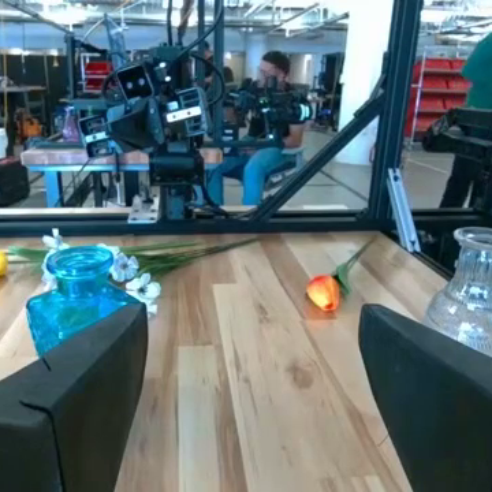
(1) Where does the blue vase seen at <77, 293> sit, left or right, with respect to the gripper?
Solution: left
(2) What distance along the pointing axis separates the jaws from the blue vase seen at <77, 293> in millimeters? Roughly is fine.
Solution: about 181 mm
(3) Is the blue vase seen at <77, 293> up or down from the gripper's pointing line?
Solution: down
